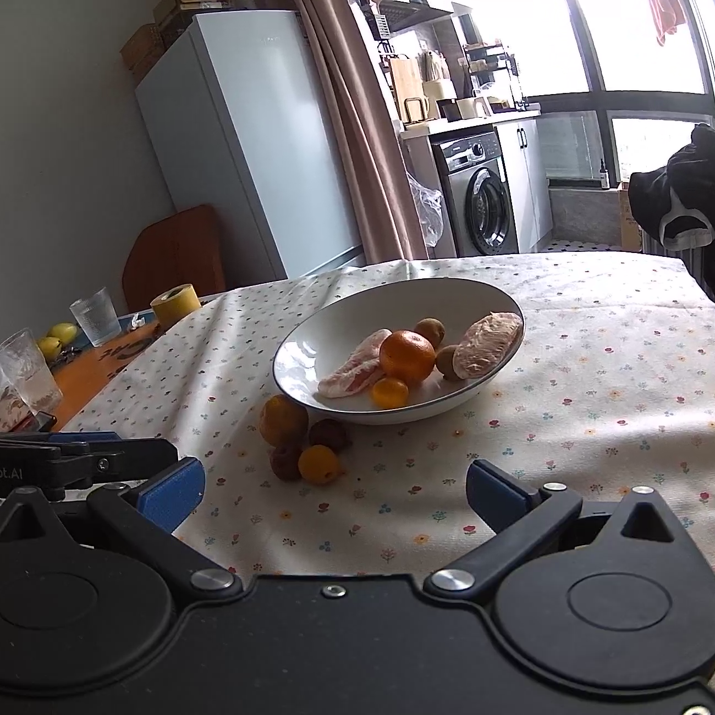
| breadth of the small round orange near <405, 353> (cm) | 4.3 |
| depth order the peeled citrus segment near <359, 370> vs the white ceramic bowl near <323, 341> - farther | white ceramic bowl |
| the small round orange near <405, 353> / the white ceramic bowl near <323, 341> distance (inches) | 4.3 |
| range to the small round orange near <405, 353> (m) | 0.299 |
